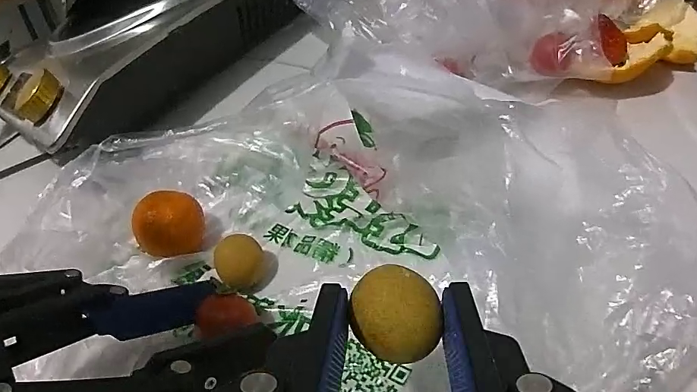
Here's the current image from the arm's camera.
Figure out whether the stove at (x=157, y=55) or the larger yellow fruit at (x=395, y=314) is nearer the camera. Going with the larger yellow fruit.
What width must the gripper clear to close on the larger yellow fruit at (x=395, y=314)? Approximately 3 centimetres.
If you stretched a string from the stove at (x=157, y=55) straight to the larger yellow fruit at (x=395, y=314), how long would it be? My estimate is 30 centimetres.
